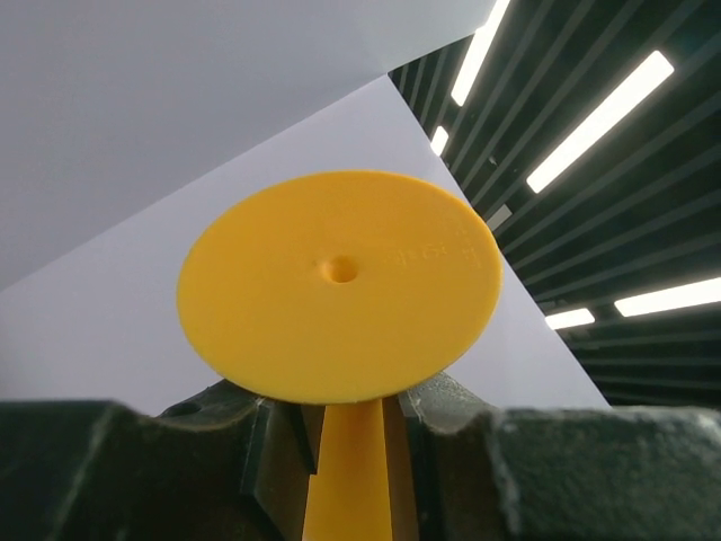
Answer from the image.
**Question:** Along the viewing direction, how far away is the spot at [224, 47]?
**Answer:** 0.627 m

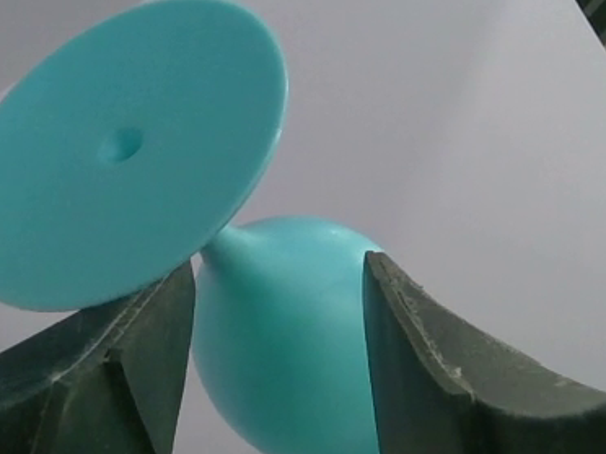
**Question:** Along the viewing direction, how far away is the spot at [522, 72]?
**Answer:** 0.815 m

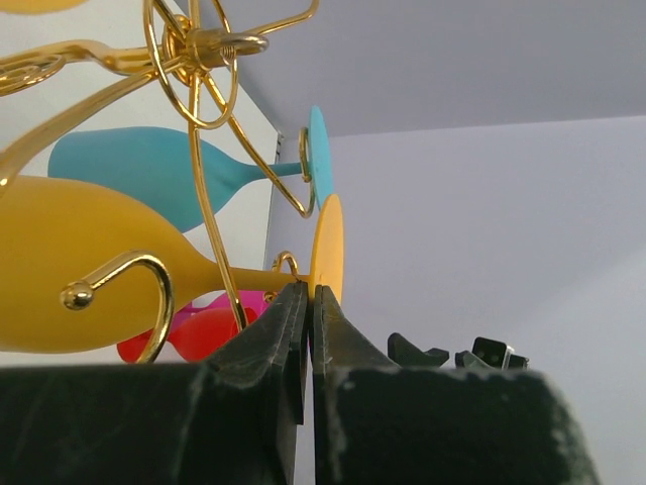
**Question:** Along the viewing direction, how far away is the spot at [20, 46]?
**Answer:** 0.396 m

